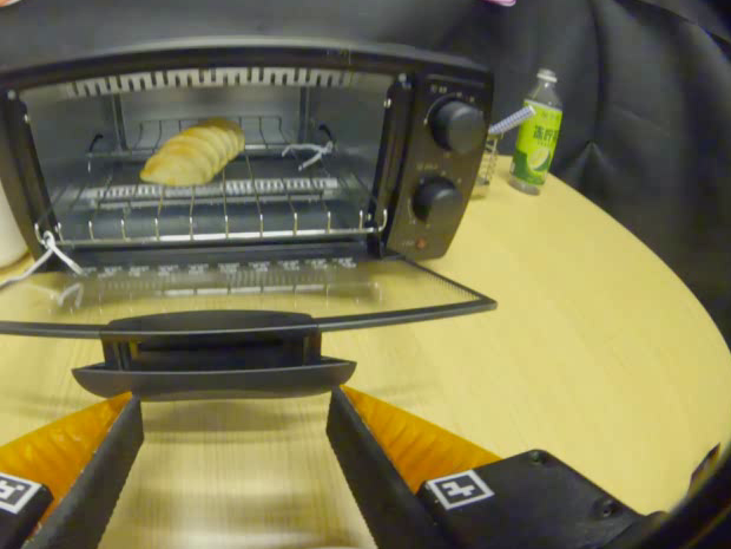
> The surface at (508, 50) vs the surface at (407, 409): is the first one farther from the camera?
yes
> Of the surface at (561, 248) and the surface at (245, 379), which is a longer way from the camera?
the surface at (561, 248)
> Depth reading at the surface at (307, 244), in inches?
11.1 inches
> Camera distance of the surface at (18, 407), in inches?
5.3 inches
